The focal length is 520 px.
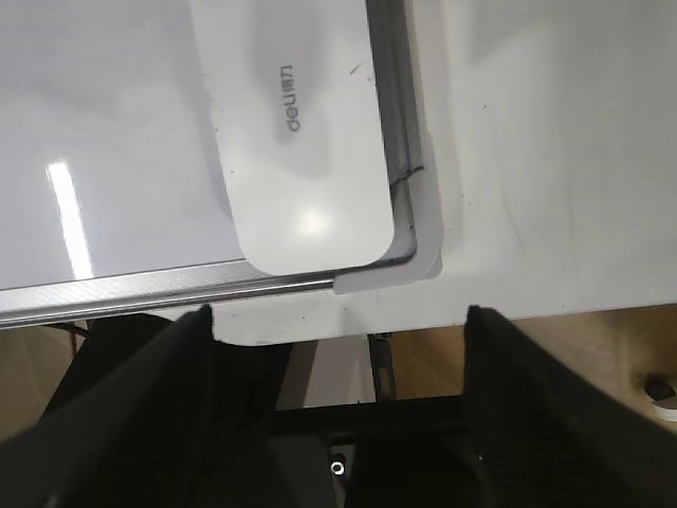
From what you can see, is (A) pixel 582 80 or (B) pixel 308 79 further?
(A) pixel 582 80

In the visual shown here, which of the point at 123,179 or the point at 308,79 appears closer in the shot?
the point at 308,79

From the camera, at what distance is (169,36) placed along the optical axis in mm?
215

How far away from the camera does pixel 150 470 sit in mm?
84

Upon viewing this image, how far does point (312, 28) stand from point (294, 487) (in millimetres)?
222

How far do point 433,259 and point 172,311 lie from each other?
121 mm

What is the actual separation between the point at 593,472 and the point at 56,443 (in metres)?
0.071

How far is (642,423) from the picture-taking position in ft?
0.242

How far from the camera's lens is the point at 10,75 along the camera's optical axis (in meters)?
0.224

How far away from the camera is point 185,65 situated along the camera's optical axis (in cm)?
21.7

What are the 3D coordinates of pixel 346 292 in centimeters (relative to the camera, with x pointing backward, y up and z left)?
(-22.3, -2.5, -0.2)

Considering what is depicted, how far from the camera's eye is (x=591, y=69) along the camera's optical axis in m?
0.214

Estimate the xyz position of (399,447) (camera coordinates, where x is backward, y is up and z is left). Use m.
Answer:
(-0.257, -0.105, -0.029)

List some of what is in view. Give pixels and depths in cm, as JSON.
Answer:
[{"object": "eraser", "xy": [300, 147], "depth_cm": 18.8}]

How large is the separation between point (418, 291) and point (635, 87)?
0.124 metres

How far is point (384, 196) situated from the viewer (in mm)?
193

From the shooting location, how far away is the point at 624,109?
21.7 cm

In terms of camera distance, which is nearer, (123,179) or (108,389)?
(108,389)
